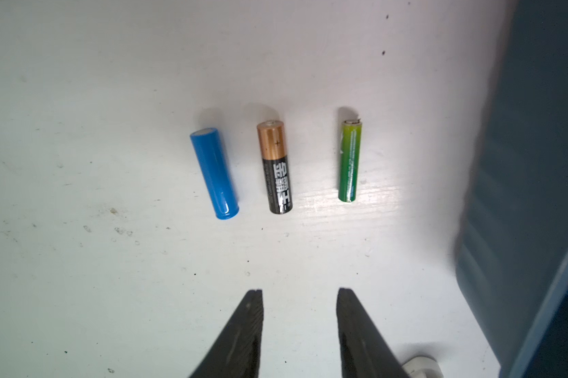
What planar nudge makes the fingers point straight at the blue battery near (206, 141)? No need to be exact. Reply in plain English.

Shift 5 cm left and 5 cm up.

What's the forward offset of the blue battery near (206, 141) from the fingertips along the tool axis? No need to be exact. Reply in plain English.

Close to 5 cm.

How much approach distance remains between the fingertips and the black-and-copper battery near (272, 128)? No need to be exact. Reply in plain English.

It's 5 cm.

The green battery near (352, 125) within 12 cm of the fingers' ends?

Yes

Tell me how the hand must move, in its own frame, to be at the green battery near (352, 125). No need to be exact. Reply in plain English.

Go 2 cm right, 6 cm up and 5 cm forward.

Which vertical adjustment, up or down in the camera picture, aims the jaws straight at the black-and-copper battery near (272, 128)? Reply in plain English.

Up, toward the black-and-copper battery near (272, 128).

